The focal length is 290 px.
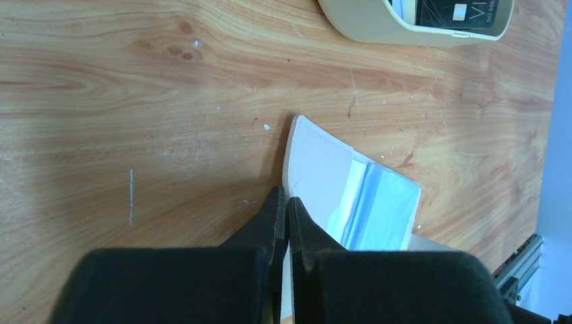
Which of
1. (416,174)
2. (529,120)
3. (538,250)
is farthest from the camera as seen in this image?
(538,250)

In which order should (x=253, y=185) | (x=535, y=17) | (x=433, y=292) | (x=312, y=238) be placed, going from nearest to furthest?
(x=433, y=292) < (x=312, y=238) < (x=253, y=185) < (x=535, y=17)

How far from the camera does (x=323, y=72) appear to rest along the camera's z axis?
17.2 centimetres

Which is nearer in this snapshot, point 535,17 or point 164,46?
point 164,46

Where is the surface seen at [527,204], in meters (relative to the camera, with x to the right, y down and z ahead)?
(0.428, 0.071, 0.522)

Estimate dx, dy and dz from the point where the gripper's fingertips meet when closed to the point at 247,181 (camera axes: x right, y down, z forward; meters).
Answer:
(-0.022, -0.010, 0.000)

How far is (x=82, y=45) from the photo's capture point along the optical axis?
101 mm

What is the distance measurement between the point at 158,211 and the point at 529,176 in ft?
2.006

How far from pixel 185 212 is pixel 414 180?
0.199 m

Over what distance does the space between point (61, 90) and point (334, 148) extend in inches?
5.27

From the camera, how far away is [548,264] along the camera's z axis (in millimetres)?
648

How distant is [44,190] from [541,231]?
0.860m

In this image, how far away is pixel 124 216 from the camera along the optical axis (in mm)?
116

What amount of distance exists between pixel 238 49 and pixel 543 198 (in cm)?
77.6

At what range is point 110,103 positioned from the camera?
0.108m

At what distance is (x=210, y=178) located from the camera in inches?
5.39

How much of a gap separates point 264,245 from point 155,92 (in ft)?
0.256

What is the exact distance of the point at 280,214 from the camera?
115 millimetres

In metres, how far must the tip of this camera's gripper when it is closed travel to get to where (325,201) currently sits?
0.038

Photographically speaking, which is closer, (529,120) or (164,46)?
(164,46)

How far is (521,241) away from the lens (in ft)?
1.734

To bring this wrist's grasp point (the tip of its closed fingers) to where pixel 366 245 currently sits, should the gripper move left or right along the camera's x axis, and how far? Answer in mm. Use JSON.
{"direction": "right", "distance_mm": 55}

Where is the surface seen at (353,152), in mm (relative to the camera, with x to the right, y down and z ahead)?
(41, -8, 193)

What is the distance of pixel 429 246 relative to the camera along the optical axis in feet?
0.933

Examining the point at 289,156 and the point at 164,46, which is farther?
the point at 289,156

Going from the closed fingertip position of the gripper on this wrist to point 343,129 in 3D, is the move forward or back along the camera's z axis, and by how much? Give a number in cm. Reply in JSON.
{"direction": "forward", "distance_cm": 4.0}

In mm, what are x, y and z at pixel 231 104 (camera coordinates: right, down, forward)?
(-29, -29, 138)
